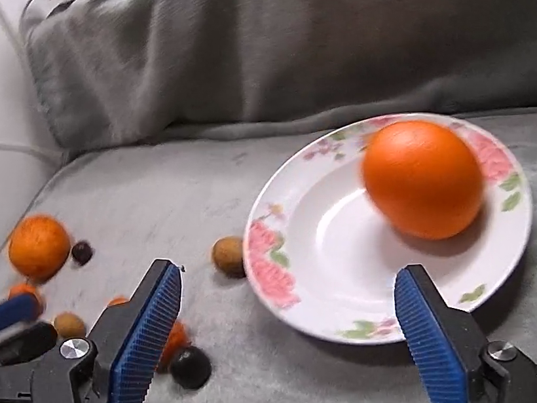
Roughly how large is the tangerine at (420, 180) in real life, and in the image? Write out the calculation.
Physical span ≈ 6.1 cm
Opposite edges: (382, 213), (464, 142)
Apparent span = √((464 - 382)² + (213 - 142)²) = 108 px
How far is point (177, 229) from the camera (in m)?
0.34
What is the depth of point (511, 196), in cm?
21.1
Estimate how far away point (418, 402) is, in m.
0.17
